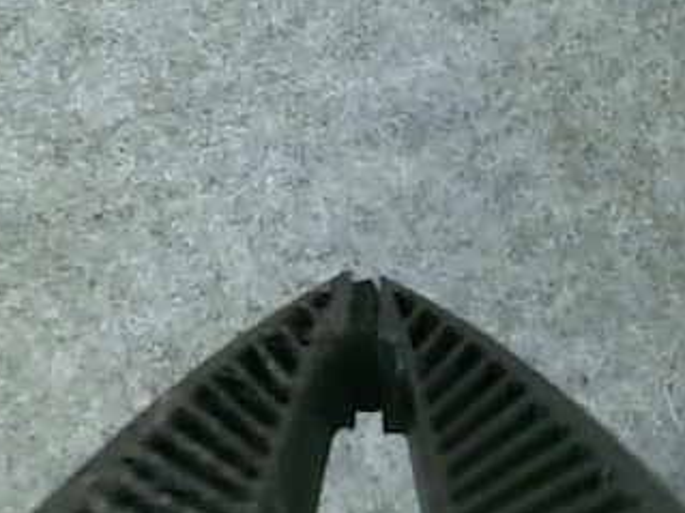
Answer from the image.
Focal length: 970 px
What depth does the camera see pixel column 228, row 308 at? Looking through the camera, pixel column 228, row 308 is about 206 millimeters away.
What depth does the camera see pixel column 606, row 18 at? Looking through the camera, pixel column 606, row 18 is about 209 millimeters away.
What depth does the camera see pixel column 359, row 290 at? Looking through the camera, pixel column 359, row 290 is about 136 millimeters away.
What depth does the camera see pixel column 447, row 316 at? Looking through the camera, pixel column 447, row 316 is about 124 millimeters away.
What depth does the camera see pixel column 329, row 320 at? Looking through the camera, pixel column 329, row 320 is about 127 millimeters away.
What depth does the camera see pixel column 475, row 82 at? Looking through the camera, pixel column 475, row 82 is about 210 millimeters away.
